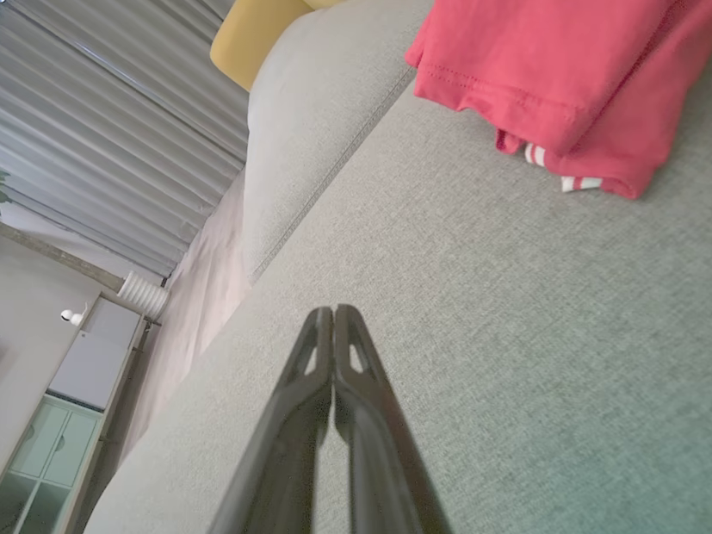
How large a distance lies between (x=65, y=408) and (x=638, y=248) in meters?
2.658

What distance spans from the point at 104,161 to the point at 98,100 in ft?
1.610

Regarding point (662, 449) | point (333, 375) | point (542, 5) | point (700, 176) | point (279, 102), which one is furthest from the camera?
point (279, 102)

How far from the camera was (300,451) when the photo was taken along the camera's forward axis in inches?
2.52

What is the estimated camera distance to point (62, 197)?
11.581 ft

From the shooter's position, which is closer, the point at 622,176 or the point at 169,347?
the point at 622,176

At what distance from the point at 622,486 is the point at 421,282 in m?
0.120

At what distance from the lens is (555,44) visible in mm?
173

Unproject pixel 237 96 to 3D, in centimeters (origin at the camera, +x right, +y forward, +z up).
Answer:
(-96.6, 343.6, 138.0)

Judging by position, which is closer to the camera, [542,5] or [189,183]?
[542,5]

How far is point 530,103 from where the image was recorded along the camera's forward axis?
6.88 inches

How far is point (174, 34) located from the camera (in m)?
3.138

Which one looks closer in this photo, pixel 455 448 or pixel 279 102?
pixel 455 448

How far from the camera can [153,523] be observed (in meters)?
0.330

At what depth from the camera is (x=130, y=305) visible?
3011 millimetres

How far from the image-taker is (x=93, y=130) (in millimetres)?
3324

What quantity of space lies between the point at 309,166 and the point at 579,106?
0.502 meters

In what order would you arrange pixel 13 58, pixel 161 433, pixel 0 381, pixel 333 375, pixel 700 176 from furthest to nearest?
pixel 13 58 → pixel 0 381 → pixel 161 433 → pixel 700 176 → pixel 333 375

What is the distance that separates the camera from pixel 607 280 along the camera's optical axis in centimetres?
14.9

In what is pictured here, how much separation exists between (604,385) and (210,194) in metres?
3.976

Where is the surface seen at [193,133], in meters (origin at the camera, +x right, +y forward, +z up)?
(-1.364, 3.510, 1.115)

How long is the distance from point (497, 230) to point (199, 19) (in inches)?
144.20

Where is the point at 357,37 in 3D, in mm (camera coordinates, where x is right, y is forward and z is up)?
(2, 723, 384)
